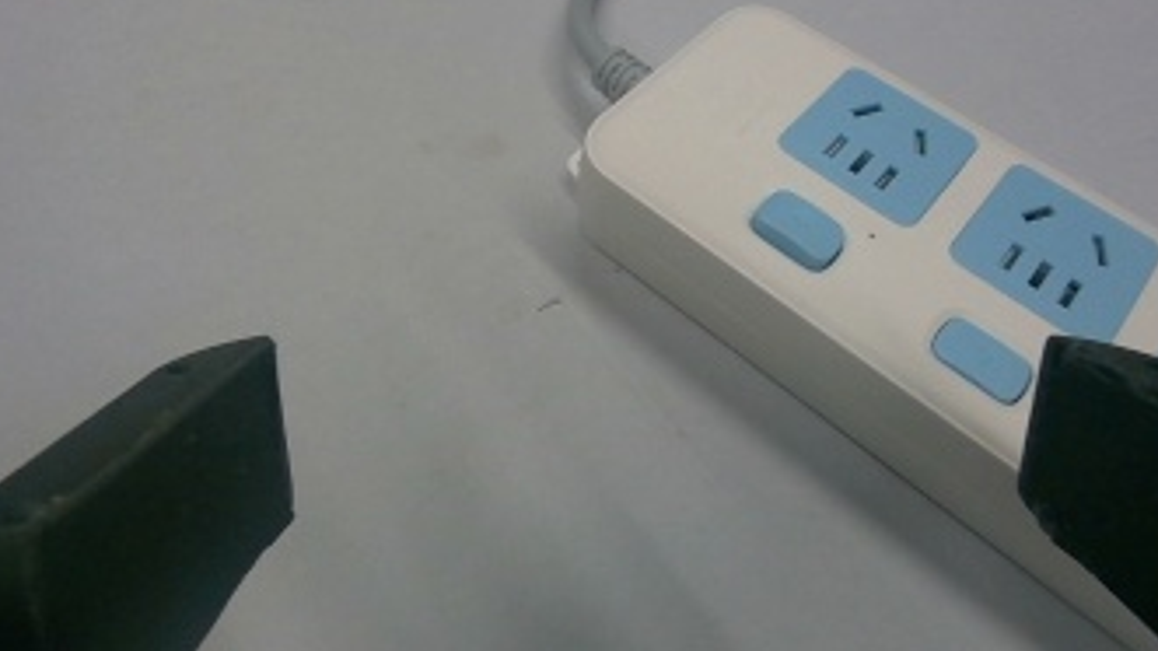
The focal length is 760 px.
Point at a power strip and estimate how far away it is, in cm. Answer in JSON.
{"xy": [879, 250], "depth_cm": 15.4}
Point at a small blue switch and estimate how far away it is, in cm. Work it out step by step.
Position in the image: (795, 225)
Edges: (761, 204), (836, 254)
Apparent size = sqrt((836 - 761)**2 + (254 - 204)**2) = 90 px
True size ~ 1.8 cm
Distance = focal length * true size / apparent size = 760 * 1.8 / 90 = 15.2 cm
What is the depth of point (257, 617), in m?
0.143
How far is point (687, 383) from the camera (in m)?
0.170
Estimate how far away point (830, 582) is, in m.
0.150
